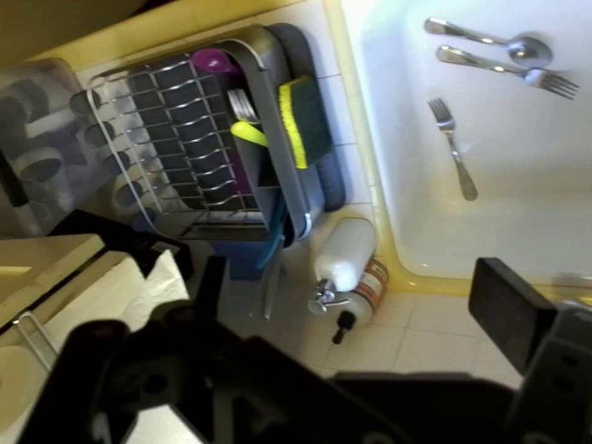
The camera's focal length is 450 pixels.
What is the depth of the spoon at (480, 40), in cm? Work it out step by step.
Physical span ≈ 19.0 cm
Opposite edges: (424, 26), (553, 58)
Apparent span = √((553 - 424)² + (58 - 26)²) = 133 px
Depth = focal length × physical span / apparent span = 450 × 19.0 / 133 = 64.3 cm
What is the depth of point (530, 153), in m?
0.749
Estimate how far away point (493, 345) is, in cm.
65.6
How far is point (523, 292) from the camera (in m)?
0.130
